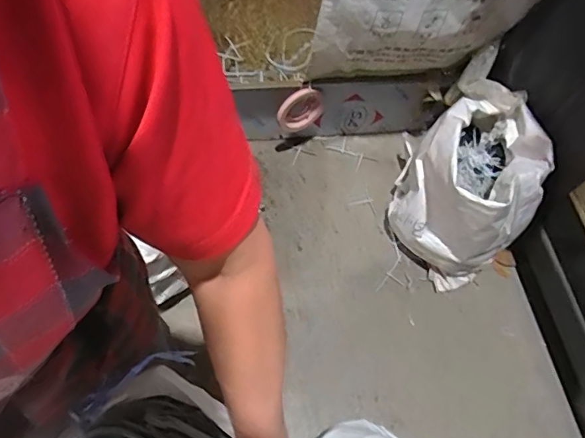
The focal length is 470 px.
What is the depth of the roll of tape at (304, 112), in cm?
139.6
